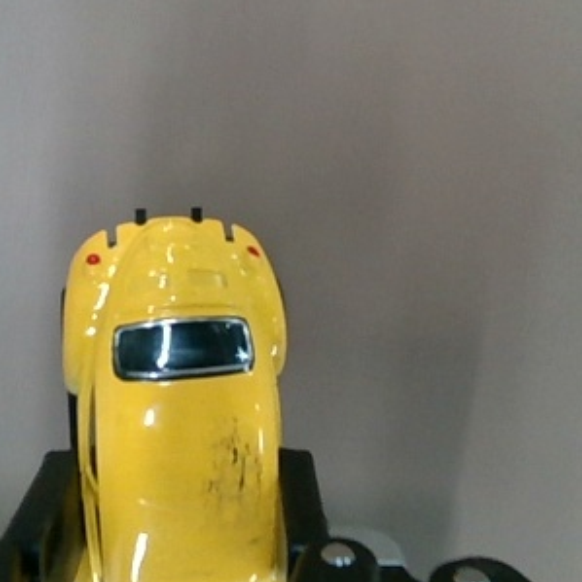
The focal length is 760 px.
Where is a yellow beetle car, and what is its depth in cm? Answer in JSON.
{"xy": [172, 304], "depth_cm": 14.6}
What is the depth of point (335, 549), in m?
0.116
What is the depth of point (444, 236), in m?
0.342
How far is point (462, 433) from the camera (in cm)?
35.7
